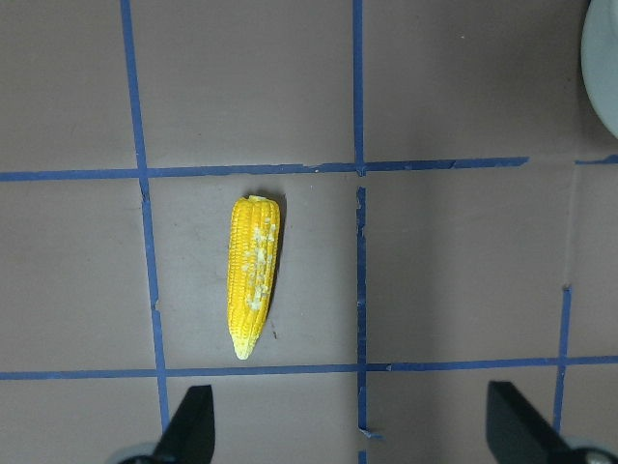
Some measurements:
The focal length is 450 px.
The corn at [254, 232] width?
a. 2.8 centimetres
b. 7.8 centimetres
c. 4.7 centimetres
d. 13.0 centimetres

c

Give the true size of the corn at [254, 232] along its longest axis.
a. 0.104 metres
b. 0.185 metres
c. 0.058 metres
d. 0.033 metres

b

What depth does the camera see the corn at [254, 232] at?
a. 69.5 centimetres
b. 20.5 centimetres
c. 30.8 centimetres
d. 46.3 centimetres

d

